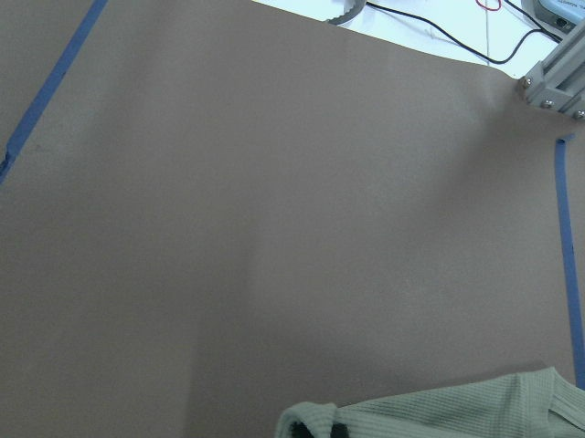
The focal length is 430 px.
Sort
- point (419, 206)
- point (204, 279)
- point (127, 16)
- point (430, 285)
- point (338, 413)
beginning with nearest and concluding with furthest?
point (338, 413) → point (204, 279) → point (430, 285) → point (419, 206) → point (127, 16)

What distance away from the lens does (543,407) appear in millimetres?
266

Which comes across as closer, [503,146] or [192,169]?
[192,169]

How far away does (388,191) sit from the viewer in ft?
1.032

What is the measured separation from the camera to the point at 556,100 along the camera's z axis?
14.38 inches

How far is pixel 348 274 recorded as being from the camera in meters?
0.281

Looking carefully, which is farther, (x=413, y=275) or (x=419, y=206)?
(x=419, y=206)

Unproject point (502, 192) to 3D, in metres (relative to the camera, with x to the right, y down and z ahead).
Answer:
(0.165, -0.023, 0.335)

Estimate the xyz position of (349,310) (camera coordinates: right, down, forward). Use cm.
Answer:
(3.6, 5.7, 27.0)

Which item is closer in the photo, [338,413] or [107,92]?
[338,413]

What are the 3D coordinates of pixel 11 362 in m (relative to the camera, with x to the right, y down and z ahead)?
(-0.148, 0.074, 0.223)

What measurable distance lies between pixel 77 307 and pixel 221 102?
17.3cm

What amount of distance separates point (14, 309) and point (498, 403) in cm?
29.0

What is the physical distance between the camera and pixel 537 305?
11.76 inches

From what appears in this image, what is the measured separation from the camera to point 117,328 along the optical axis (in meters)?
0.240

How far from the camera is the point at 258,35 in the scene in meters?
0.355

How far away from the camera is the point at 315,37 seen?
1.202 ft

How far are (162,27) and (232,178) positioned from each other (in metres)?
0.146

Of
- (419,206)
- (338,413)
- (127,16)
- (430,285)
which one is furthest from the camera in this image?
(127,16)

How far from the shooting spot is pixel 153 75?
0.317 m

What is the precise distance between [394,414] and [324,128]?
0.204 meters

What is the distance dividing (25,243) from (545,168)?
0.387m

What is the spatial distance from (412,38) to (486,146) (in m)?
0.265
